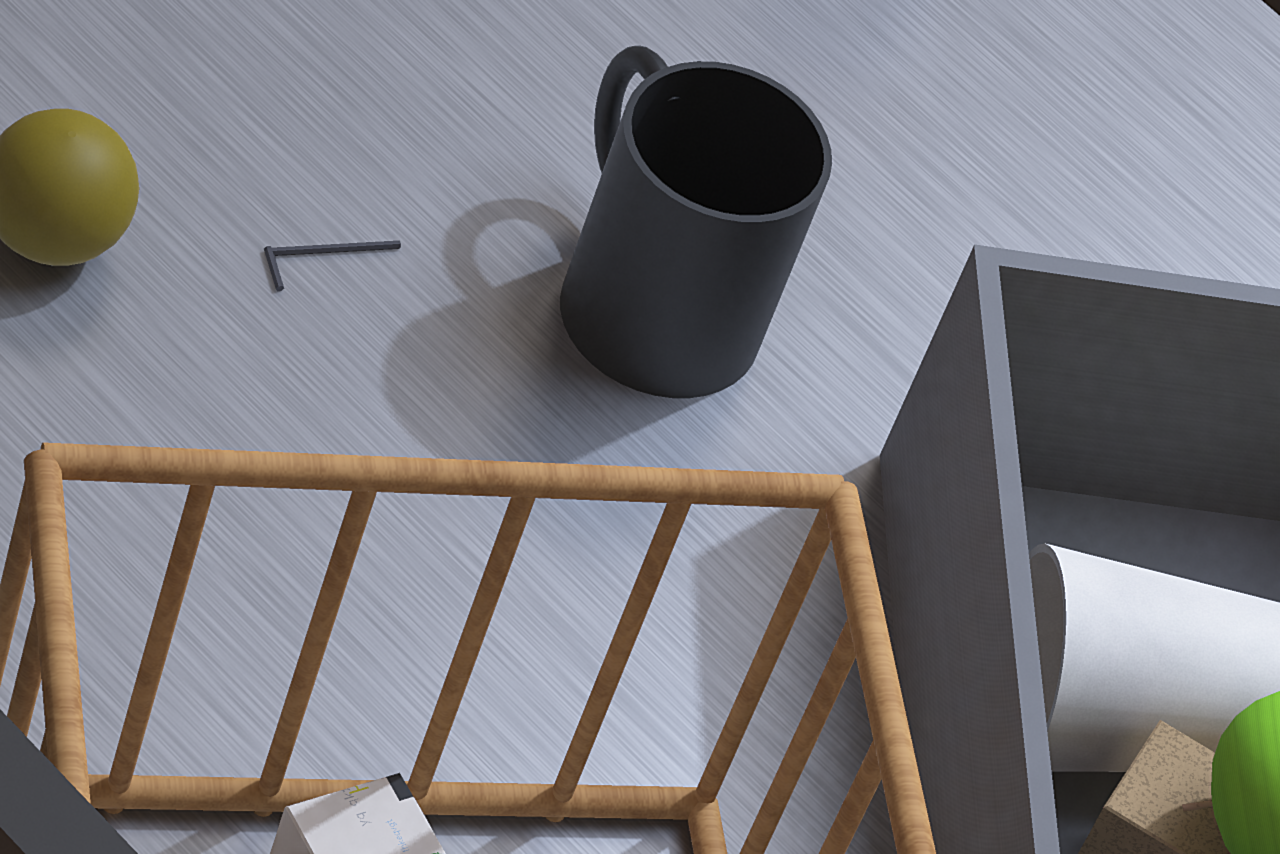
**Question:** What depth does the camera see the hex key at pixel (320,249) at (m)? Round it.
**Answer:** From where the picture was taken, the hex key at pixel (320,249) is about 1.8 m away.

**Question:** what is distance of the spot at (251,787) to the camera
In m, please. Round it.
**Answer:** Seen from the camera, the spot at (251,787) lies at a depth of 1.6 m.

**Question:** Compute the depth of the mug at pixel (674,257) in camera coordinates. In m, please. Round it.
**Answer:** The z-distance from the camera to the mug at pixel (674,257) is 1.7 m.

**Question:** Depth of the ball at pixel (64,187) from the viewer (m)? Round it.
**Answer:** The ball at pixel (64,187) sits 1.7 m from the camera.

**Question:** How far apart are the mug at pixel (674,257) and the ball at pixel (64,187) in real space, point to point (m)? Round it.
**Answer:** In the real scene, the mug at pixel (674,257) and the ball at pixel (64,187) are separated by 0.2 m, point to point.

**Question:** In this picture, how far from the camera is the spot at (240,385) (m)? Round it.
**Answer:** Looking through the camera, the spot at (240,385) is about 1.7 m away.

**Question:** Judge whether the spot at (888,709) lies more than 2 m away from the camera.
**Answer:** no

